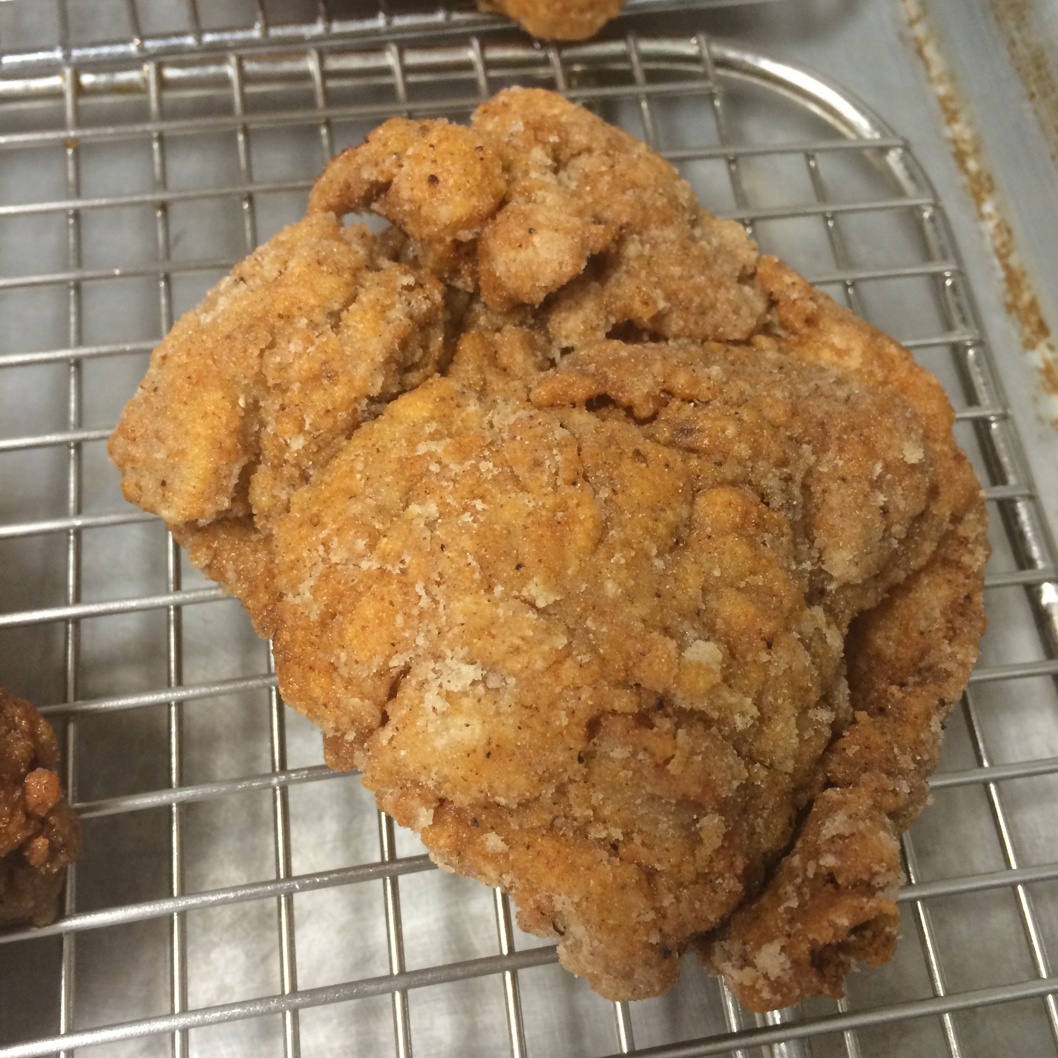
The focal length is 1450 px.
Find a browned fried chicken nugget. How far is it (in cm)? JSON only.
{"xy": [587, 541], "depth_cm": 17.3}
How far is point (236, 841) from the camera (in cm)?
23.0
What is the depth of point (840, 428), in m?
0.189
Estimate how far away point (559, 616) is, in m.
0.172
